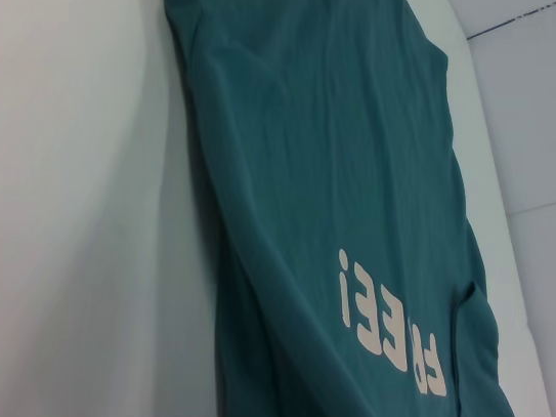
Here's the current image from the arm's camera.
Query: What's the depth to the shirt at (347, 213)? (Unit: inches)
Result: 16.1
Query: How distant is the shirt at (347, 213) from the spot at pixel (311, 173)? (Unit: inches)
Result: 2.0
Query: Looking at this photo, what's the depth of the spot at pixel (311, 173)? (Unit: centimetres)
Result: 37.3
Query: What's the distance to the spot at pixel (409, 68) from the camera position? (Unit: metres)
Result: 0.686
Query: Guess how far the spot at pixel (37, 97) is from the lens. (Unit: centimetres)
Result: 20.1
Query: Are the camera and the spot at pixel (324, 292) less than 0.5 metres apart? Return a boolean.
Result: True
